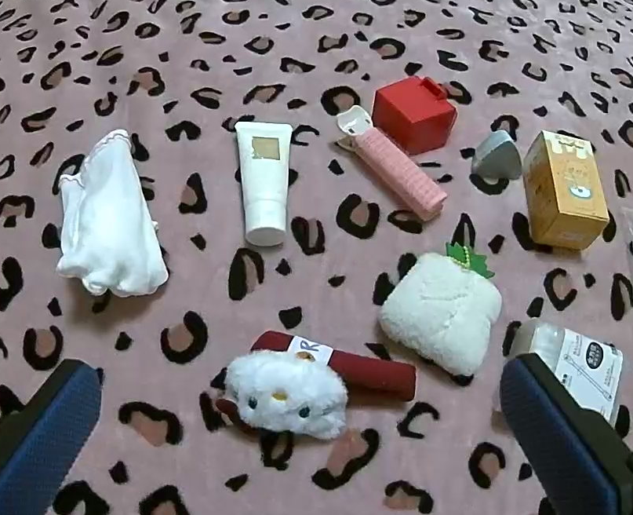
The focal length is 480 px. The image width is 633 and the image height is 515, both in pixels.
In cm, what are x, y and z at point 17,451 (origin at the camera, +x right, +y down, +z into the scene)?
(-5.4, 3.7, 7.1)

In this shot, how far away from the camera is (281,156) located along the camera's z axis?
13.93 inches

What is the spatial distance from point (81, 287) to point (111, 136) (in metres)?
0.113

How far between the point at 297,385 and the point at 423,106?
234 mm

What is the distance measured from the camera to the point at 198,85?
408mm

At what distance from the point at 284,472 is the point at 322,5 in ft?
1.517

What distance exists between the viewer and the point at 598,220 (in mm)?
302

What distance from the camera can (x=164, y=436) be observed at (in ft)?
0.903

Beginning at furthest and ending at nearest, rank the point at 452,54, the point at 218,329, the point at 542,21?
the point at 542,21 > the point at 452,54 > the point at 218,329

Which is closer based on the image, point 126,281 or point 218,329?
point 126,281

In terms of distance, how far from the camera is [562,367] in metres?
0.265

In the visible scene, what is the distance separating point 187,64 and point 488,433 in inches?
15.81

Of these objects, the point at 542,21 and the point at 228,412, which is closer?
the point at 228,412

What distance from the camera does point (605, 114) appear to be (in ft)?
1.349

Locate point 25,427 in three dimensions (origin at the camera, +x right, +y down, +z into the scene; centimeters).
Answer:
(-5.6, 3.4, 7.7)

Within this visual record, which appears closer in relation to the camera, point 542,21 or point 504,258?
point 504,258

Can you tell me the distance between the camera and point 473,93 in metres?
0.418

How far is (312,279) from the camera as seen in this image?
326 millimetres

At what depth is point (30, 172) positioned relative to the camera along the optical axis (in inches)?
13.97

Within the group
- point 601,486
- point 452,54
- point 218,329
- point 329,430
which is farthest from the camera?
point 452,54

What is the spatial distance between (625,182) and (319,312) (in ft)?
0.990

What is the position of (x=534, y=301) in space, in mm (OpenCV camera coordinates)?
(156, 34, 320)

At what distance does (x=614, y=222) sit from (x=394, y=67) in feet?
0.821
